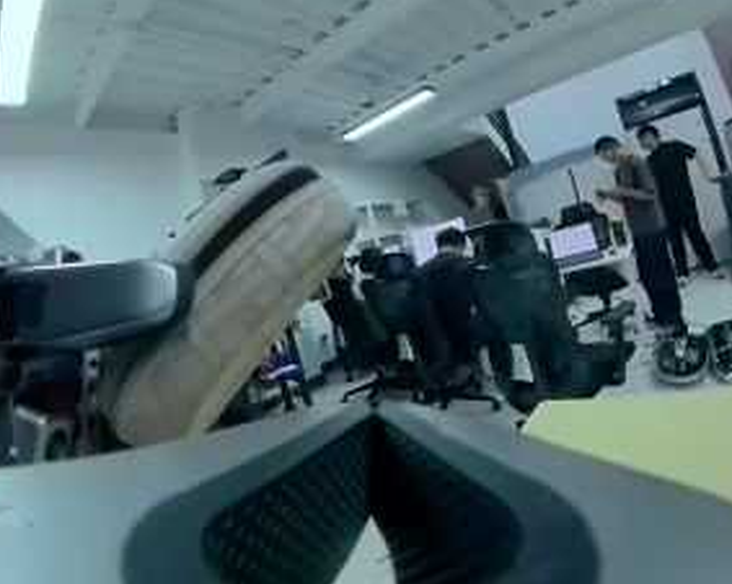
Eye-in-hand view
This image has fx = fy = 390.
In this image, the depth of the spot at pixel <684, 295> is roughly 3.00 meters.
The distance between the lens and the spot at pixel <340, 133> is 4.50 meters.
The spot at pixel <262, 27> has a depth from the camera of 2.32 meters.
The z-distance from the camera to the spot at pixel <477, 404> is 2.50 meters.
The z-distance from the camera to the spot at pixel <371, 174> is 4.79 meters.
The range from the camera to the spot at pixel <422, 285> is 2.22 meters.
The spot at pixel <624, 270> lies at roughly 2.46 meters from the camera.
